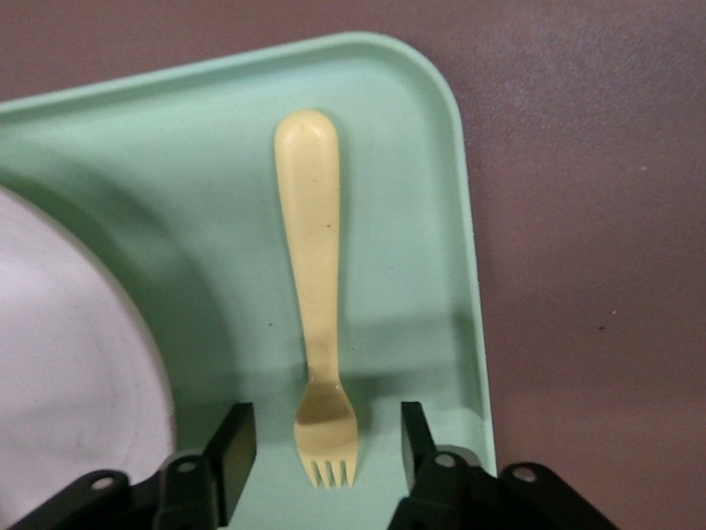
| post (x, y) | Not in the image |
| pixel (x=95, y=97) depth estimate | 0.143 m |
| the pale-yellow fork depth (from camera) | 0.147 m |
